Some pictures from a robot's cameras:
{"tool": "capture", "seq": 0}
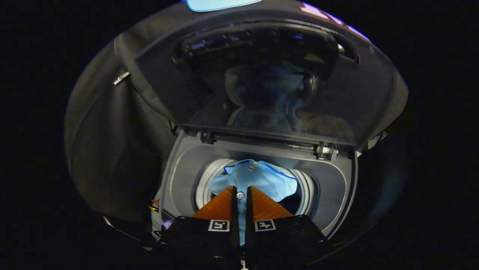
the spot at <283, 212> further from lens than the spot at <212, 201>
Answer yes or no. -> No
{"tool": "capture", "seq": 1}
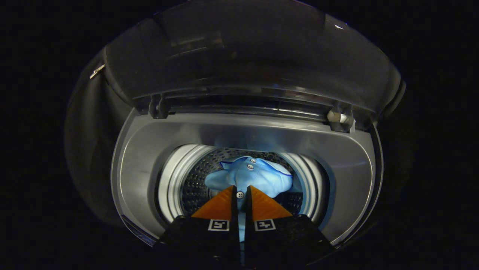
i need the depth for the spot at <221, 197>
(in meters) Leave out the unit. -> 0.111
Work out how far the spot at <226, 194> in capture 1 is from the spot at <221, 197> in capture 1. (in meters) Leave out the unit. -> 0.008
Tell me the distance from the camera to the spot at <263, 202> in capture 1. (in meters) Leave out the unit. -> 0.101
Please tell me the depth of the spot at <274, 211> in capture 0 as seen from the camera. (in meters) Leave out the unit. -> 0.083
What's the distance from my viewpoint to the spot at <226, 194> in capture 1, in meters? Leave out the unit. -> 0.118
